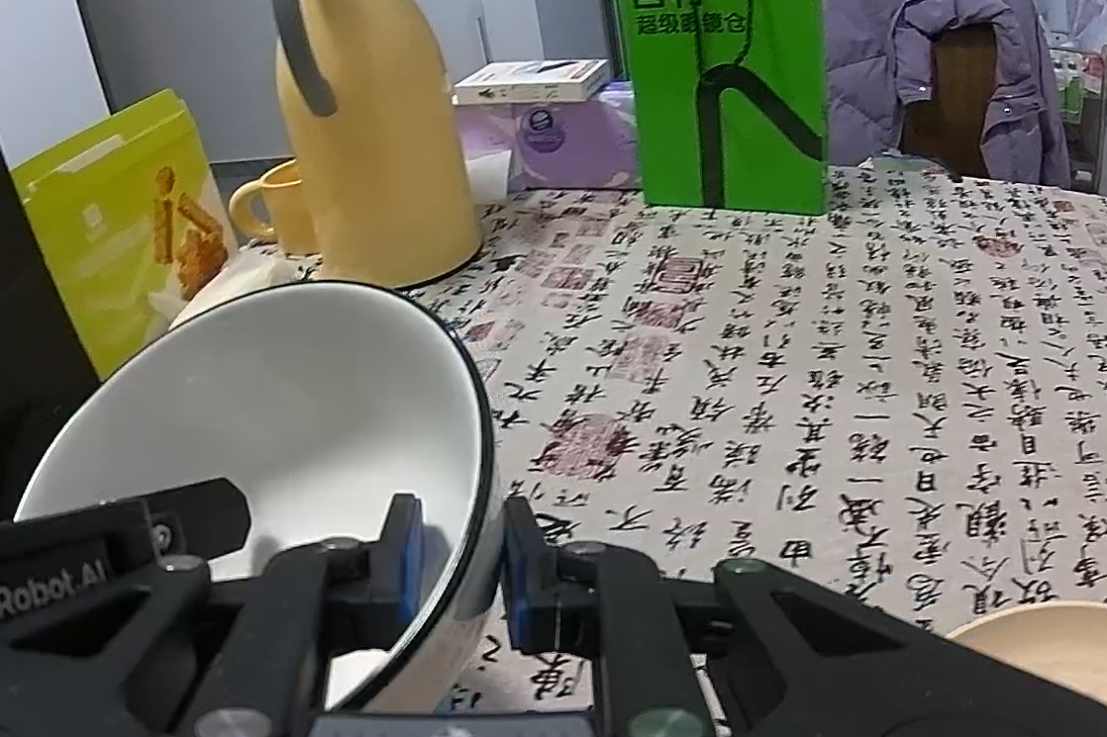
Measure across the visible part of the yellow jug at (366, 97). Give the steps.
True span ≈ 13.8 cm
Endpoints: (284, 117), (447, 78)
Span in the image = √((447 - 284)² + (117 - 78)²) = 168 px
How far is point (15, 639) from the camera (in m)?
0.07
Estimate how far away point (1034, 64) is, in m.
0.89
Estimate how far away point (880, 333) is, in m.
0.44
